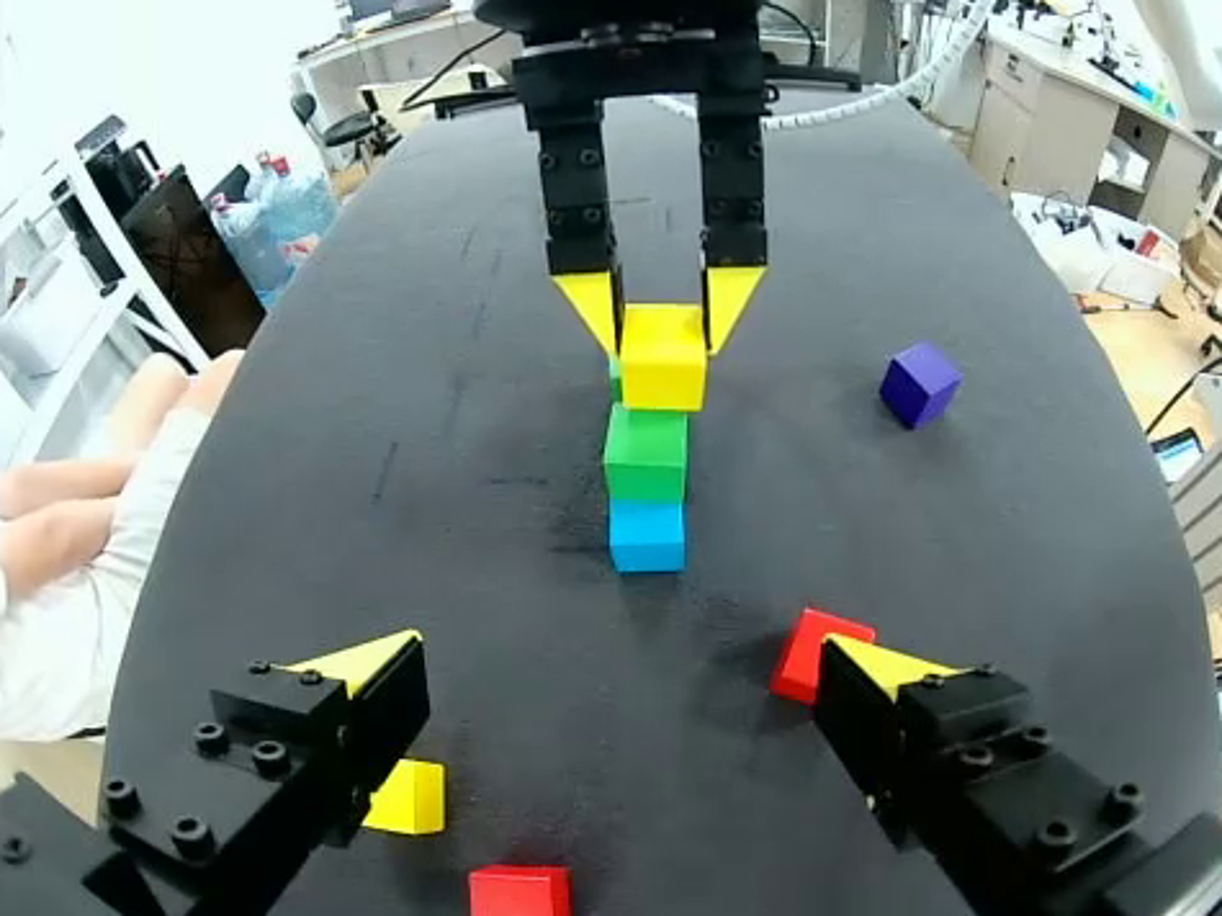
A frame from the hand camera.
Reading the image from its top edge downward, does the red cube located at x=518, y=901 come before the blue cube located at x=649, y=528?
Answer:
no
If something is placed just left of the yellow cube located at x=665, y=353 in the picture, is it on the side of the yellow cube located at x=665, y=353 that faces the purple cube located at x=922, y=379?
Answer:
no
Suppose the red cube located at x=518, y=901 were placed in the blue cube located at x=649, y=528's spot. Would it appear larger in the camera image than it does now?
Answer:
no
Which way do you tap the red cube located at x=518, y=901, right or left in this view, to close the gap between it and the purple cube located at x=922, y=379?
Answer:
right
